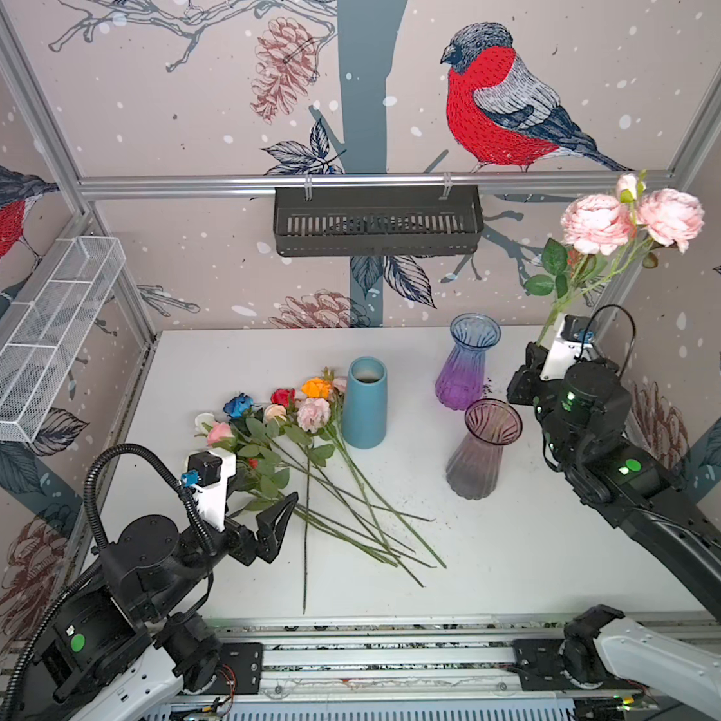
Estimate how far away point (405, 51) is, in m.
0.82
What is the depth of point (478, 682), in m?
0.73
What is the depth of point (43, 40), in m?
0.79
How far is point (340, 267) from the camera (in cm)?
115.4
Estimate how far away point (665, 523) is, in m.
0.47
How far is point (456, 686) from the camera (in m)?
0.73
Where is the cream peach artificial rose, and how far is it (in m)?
(273, 411), 1.036 m
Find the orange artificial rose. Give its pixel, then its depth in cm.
(318, 387), 107.1 cm
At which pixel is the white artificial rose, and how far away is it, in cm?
(203, 421), 99.3 cm
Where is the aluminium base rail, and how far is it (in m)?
(351, 675), 0.746 m
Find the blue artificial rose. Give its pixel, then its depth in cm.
(238, 405), 102.5 cm
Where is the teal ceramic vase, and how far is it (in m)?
(366, 394), 0.885 m
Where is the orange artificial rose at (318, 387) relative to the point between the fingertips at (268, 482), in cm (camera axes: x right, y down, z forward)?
4.4, -11.7, 42.3
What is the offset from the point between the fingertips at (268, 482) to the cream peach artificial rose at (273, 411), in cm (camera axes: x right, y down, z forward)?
-5.5, -6.6, 38.8
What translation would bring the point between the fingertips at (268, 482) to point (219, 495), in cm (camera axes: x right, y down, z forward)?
-4.0, -1.0, -10.4
